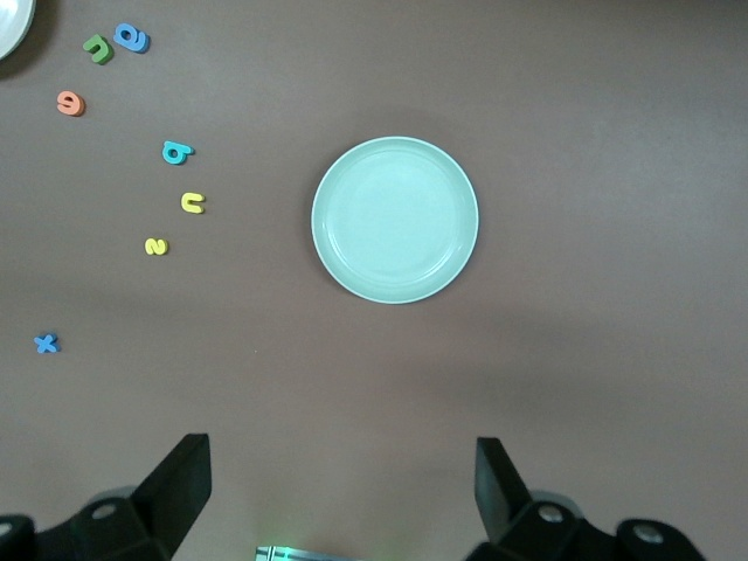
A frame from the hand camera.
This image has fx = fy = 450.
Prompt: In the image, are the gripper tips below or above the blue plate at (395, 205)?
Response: below

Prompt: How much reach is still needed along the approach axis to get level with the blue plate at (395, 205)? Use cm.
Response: ~40.6 cm

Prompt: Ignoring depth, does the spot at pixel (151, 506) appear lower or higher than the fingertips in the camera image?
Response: lower

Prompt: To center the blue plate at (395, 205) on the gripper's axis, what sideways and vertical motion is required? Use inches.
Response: 1.5 in right and 4.3 in up

